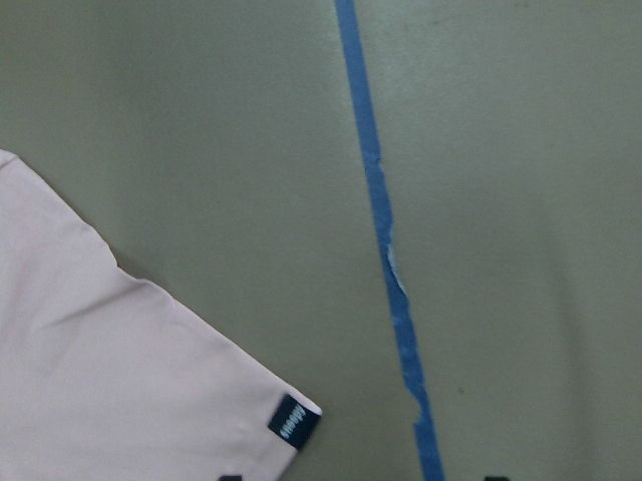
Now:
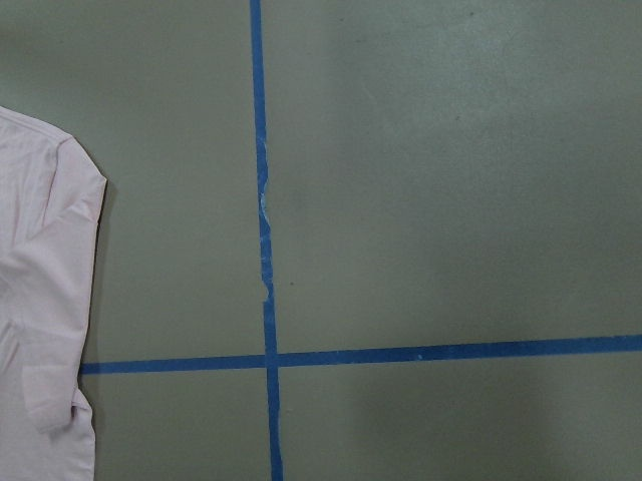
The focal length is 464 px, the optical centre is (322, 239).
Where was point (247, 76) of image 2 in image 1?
[331, 55]
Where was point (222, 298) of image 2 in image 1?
[338, 423]
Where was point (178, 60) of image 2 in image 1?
[199, 30]
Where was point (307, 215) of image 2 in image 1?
[471, 276]
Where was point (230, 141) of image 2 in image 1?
[315, 162]
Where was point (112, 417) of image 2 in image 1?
out of view
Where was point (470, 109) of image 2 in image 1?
out of view
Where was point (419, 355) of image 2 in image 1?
out of view
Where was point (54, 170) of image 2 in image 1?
out of view
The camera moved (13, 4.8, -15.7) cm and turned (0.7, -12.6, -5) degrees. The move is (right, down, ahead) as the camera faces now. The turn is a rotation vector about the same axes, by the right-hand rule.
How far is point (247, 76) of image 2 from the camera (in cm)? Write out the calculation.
In image 1: (331, 55)
Lens distortion: small
Corrected for the turn = (331, 55) rotated by (-0.7, 12.6, 5) degrees = (451, 62)
Parallax in x = 451 - 247 = 204 px
Pixels from centre = 451 - 322 = 129 px
Depth = (focal length · move right - pixels from centre · move ahead) / parallax = (464 · 13 - 129 · (-15.7)) / 204 = (6032 - (-2025.3)) / 204 = 8057.3 / 204 = 39.5 cm
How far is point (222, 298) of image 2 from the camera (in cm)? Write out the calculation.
In image 1: (338, 423)
Lens distortion: small
Corrected for the turn = (338, 423) rotated by (-0.7, 12.6, 5) degrees = (426, 440)
Parallax in x = 426 - 222 = 204 px
Pixels from centre = 426 - 322 = 104 px
Depth = (focal length · move right - pixels from centre · move ahead) / parallax = (464 · 13 - 104 · (-15.7)) / 204 = (6032 - (-1632.8)) / 204 = 7664.8 / 204 = 37.6 cm
